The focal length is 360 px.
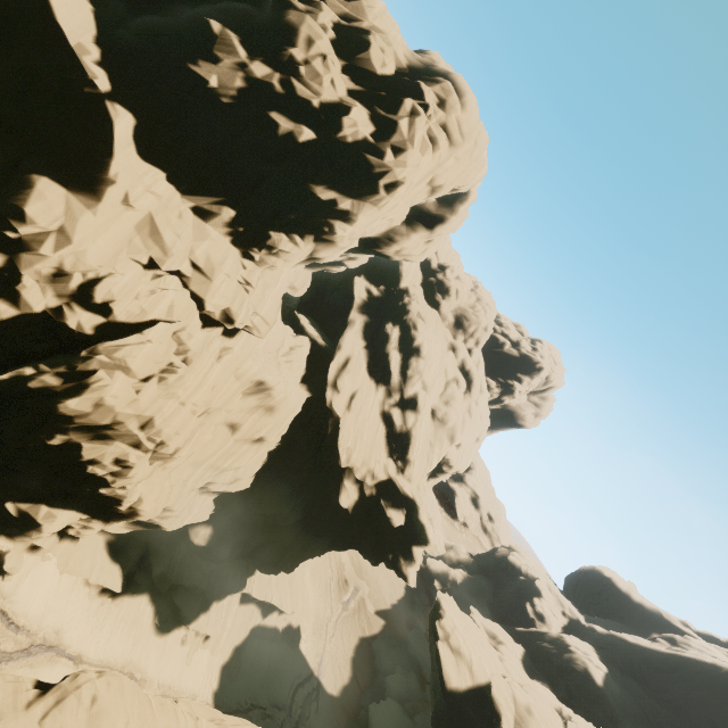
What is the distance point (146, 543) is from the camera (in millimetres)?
29391

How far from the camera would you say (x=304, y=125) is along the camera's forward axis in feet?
57.2

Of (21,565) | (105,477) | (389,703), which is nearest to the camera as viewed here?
(105,477)

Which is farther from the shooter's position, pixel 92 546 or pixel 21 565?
pixel 92 546

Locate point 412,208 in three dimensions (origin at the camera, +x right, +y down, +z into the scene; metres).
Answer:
(3.70, -11.89, 27.88)

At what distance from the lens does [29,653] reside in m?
20.2

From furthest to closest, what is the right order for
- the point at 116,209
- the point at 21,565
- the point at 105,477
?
the point at 21,565 > the point at 105,477 > the point at 116,209

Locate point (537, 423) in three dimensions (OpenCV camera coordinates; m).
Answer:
(34.52, 11.88, 72.44)

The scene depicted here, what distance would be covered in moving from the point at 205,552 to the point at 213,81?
31.1 metres

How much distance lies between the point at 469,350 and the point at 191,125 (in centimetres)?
3951

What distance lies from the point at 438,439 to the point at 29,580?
3343 centimetres

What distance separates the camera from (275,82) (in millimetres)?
16734

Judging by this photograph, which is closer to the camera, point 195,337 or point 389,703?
point 195,337

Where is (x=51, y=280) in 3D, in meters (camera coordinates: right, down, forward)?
(-12.25, -3.28, 14.28)

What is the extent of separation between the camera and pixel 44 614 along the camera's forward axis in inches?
863

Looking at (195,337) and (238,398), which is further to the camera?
(238,398)

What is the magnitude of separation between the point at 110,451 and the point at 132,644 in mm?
18435

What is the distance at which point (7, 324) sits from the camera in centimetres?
1454

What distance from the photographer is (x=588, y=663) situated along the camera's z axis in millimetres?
50125

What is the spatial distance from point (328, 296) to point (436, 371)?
15760 millimetres

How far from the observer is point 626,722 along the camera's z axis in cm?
4600

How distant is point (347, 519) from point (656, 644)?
60596mm

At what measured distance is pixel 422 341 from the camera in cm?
4066
